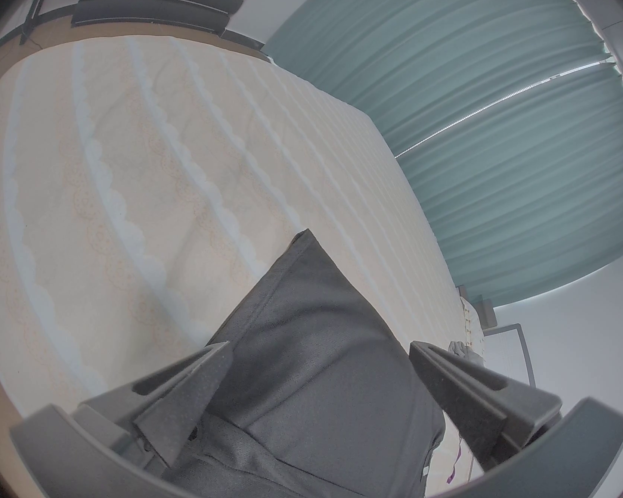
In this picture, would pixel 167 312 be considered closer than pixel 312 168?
Yes

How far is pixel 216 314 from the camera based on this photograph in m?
0.133

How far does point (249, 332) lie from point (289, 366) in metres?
0.048

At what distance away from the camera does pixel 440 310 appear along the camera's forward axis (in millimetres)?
631

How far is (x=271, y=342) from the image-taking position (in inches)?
5.98

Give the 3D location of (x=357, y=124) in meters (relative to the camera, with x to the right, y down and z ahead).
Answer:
(0.180, -0.504, 0.690)

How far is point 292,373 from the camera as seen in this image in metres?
0.152

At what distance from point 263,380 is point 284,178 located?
224 millimetres

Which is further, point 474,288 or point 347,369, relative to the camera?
point 474,288

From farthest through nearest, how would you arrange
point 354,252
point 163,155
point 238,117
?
point 354,252 > point 238,117 > point 163,155

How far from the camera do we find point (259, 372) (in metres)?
0.134

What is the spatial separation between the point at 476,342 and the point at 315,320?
1.373 m

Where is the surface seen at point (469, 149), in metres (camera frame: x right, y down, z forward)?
(1.119, -0.724, 1.035)

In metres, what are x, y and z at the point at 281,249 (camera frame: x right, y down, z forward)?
(-0.031, 0.000, 0.200)

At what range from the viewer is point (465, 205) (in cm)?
122.9

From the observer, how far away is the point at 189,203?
14.5 cm

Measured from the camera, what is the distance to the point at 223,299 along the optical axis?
0.142 m

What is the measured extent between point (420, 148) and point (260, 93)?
1.399 metres

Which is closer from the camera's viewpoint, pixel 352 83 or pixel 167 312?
pixel 167 312

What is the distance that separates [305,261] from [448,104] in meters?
1.600

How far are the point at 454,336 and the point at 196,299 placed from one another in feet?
3.277

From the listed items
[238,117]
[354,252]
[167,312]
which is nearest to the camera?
[167,312]

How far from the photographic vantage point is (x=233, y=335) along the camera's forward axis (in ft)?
0.438
